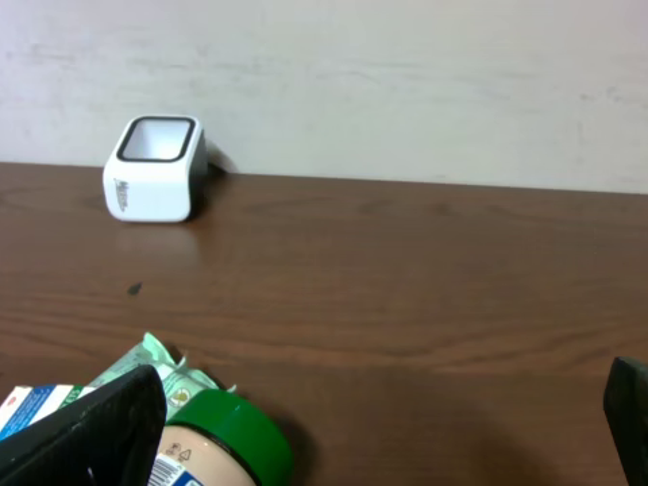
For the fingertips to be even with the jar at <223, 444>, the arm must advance 6.8 centimeters.
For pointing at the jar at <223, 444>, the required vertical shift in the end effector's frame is down.
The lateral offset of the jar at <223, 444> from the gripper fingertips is 6.9 centimeters to the left.
